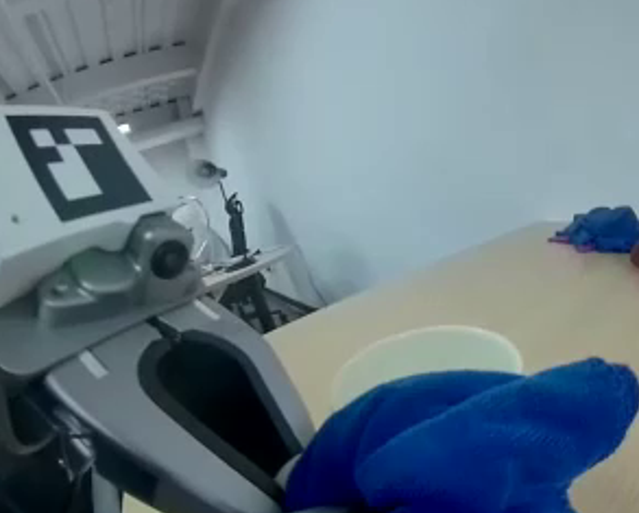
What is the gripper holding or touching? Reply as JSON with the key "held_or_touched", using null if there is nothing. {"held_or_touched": "blue cloth"}
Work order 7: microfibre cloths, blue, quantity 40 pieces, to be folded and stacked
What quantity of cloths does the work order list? The work order lists 40 pieces.
Estimate the real-world distance between the spot at <522, 60> and the spot at <142, 217>. Answer in cm. approximately 96.2 cm
dist the bunched blue cloth at <465, 435> to the spot at <611, 232>, in cm? approximately 59.2 cm
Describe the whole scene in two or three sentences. A light wooden table stands against a plain pale wall, with a pale round object on it and blue cloth both in front and at the far right. A grey gripper carrying a black-and-white square marker fills the left side. Behind it are a white sloping ceiling with beams and some dark equipment by another pale surface.
What distance separates the spot at <142, 217> from the camera, in cm? approximately 15.0 cm
What's the camera's distance to the bunched blue cloth at <465, 435>, in cm? approximately 7.5 cm
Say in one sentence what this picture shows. A grey gripper with a black-and-white marker on it is at a light wooden table, with a blue cloth at its jaws and a pale round object behind the cloth.
